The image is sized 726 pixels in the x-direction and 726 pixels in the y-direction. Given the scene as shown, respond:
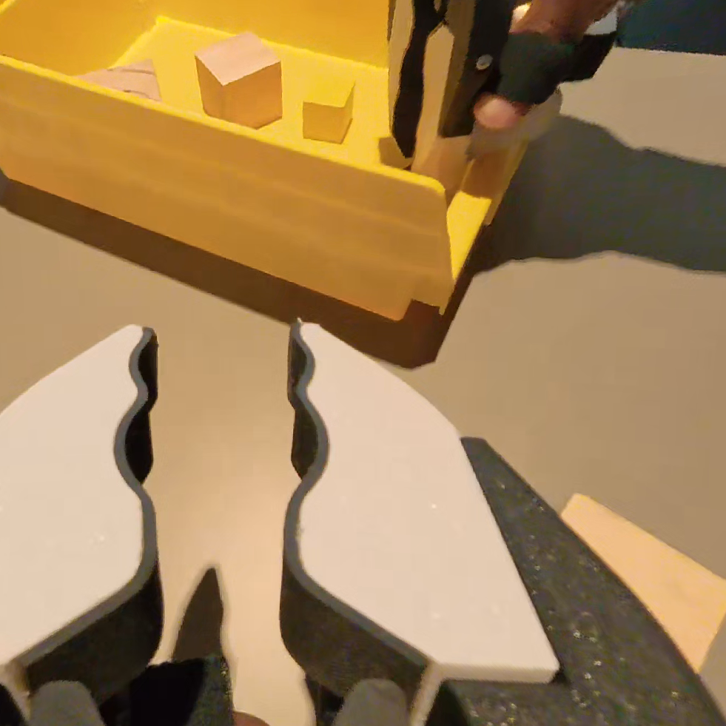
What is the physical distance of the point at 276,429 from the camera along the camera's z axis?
10.90 inches

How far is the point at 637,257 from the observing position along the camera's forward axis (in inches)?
13.84

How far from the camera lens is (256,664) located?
0.224 m

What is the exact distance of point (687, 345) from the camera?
1.065 feet

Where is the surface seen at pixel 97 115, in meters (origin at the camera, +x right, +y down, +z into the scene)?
(-0.121, -0.111, 0.251)

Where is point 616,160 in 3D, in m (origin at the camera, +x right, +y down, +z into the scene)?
(0.134, -0.114, 0.389)

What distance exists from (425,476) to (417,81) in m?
0.265

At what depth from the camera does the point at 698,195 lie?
1.243 ft

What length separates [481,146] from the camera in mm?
291

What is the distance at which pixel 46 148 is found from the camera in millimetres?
294

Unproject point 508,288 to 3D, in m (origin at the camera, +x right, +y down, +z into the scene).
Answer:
(0.067, -0.037, 0.334)

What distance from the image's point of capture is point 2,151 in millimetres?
314

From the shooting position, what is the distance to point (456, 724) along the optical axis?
63 millimetres
